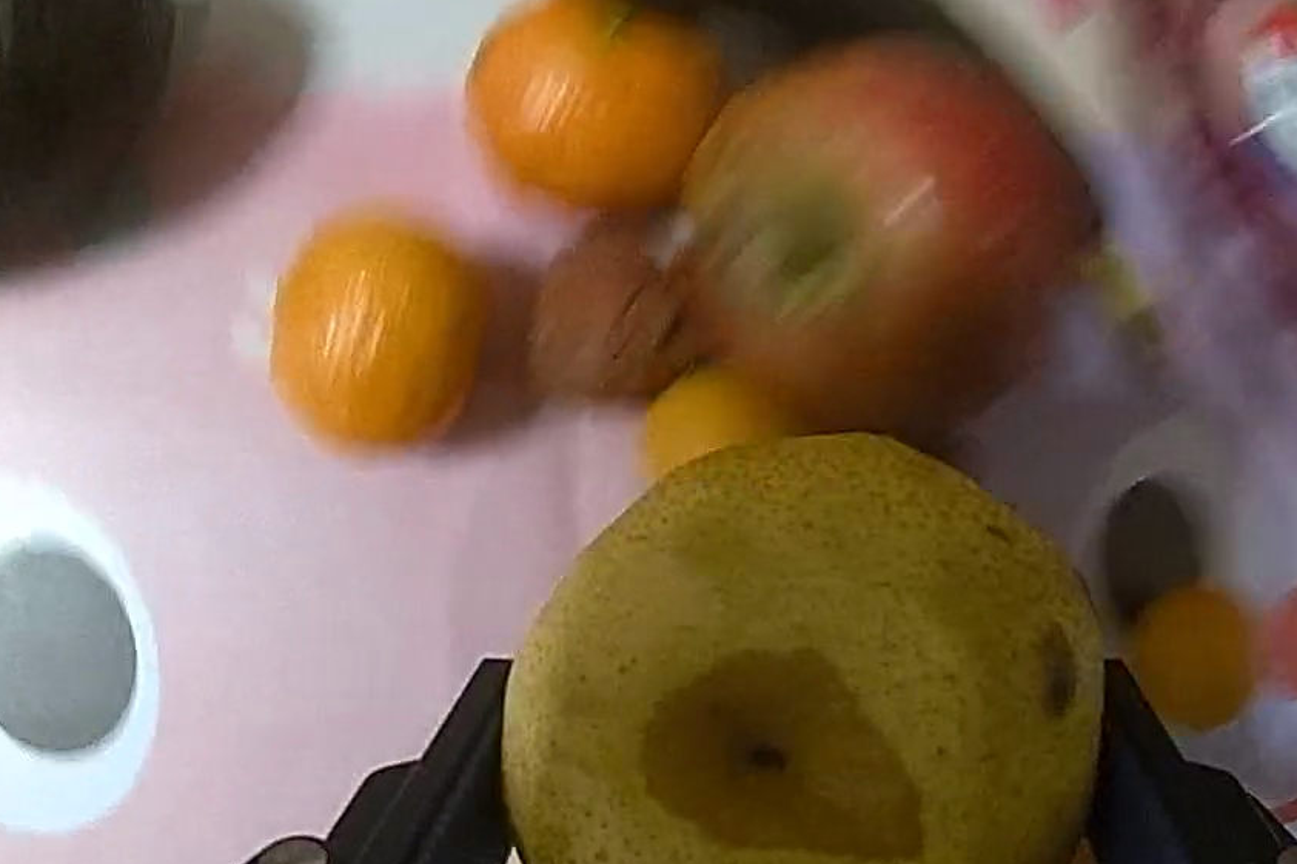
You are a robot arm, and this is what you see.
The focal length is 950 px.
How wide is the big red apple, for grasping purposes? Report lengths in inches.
Approximately 2.5 inches
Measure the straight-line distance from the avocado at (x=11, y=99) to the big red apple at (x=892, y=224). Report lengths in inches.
Approximately 5.6 inches
